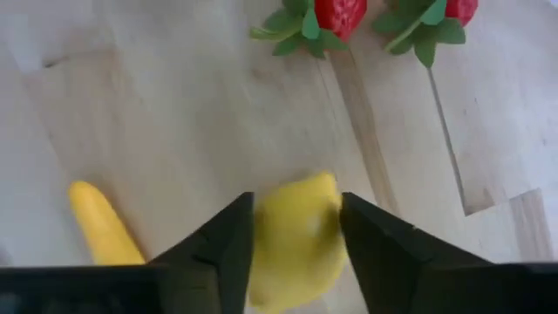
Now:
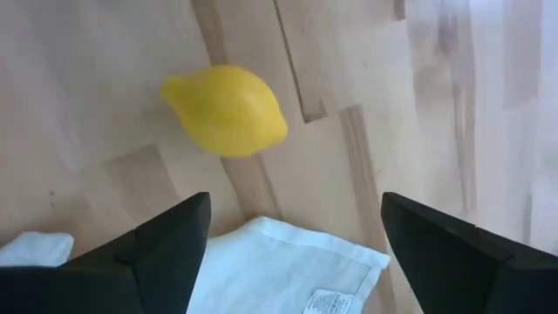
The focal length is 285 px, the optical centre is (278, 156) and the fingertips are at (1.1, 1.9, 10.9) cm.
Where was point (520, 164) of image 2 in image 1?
out of view
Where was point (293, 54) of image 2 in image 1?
[453, 139]
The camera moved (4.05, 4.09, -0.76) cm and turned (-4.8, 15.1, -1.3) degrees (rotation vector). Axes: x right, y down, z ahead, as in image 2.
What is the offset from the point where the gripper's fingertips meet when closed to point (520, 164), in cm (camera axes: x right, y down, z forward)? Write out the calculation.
In image 1: out of view, so can't triangulate
Depth by eye ≈ 26.2 cm
Right of the camera ≈ 22.7 cm
Down from the camera ≈ 0.7 cm
From the fingertips = (right, down, depth) - fingertips = (22.7, 0.7, 26.2) - (1.1, 1.9, 10.9) = (21.6, -1.2, 15.3) cm
Between the fingers? no
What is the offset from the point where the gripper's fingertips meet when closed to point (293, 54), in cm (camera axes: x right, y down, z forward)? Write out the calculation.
In image 1: (453, 139)
Lens distortion: small
With the camera's turn undone = (453, 139) rotated by (4.8, -15.1, 1.3) degrees = (364, 121)
Disparity in x = 364 - 293 = 71 px
Pixels from centre = 364 - 278 = 86 px
Depth = (focal length * move right - pixels from centre * move ahead) / disparity = (285 * 4.05 - 86 * (-0.76)) / 71 = (1154.25 - (-65.36)) / 71 = 1219.61 / 71 = 17.2 cm
Right of the camera = (x - centre x) * depth / focal length = (293 - 278) * 17.2 / 285 = 0.9 cm
Down from the camera = (y - centre y) * depth / focal length = (54 - 156) * 17.2 / 285 = -6.2 cm
From the fingertips = (right, down, depth) - fingertips = (0.9, -6.2, 17.2) - (1.1, 1.9, 10.9) = (-0.2, -8.1, 6.3) cm
Between the fingers? no
